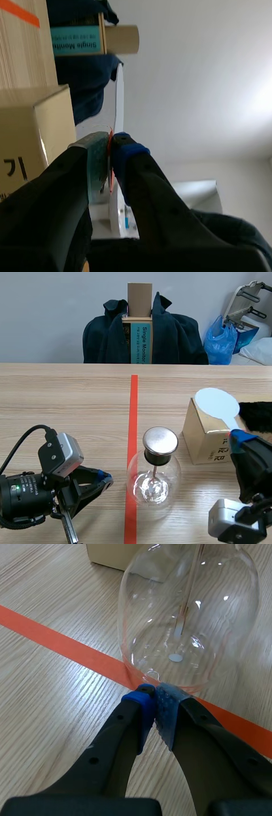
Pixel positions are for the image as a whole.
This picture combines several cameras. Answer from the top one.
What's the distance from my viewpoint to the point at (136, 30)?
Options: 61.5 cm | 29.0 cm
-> 61.5 cm
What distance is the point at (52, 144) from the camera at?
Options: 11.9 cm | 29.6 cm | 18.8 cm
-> 18.8 cm
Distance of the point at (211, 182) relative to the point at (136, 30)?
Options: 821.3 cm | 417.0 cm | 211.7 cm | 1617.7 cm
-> 211.7 cm
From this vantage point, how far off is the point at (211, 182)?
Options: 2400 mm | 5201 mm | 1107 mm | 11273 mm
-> 2400 mm
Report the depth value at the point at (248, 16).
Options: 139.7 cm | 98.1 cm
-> 98.1 cm
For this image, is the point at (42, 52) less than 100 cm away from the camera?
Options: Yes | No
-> Yes
